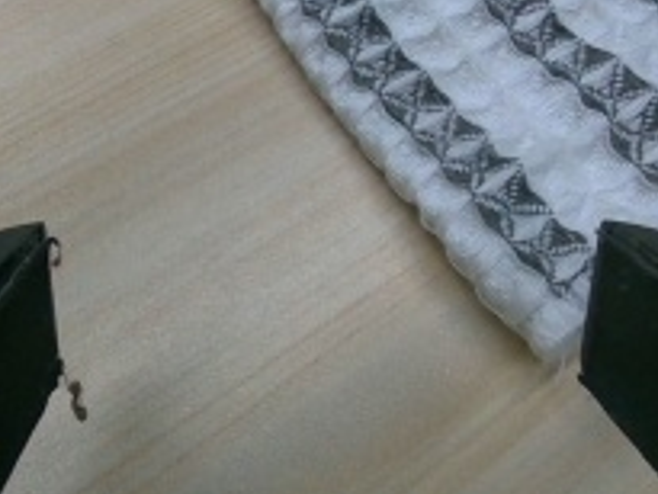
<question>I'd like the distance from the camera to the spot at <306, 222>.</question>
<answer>14 cm or so.</answer>
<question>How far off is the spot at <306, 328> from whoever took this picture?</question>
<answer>Roughly 13 cm.</answer>
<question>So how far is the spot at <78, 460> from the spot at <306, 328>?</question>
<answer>The distance is about 4 cm.</answer>
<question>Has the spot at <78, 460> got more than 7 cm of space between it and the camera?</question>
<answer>yes</answer>
